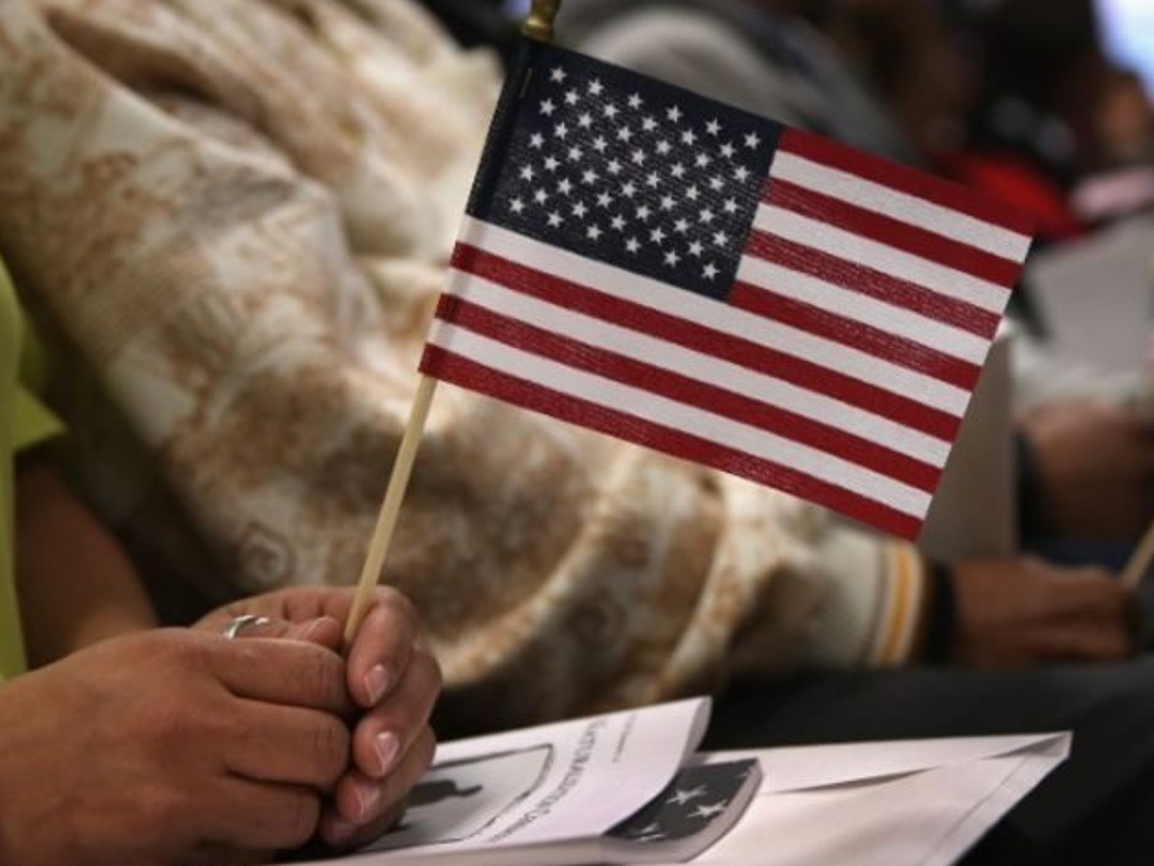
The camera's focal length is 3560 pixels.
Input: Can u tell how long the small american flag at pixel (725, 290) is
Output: 151 millimetres
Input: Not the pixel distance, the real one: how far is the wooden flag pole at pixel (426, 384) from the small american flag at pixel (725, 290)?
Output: 91 millimetres
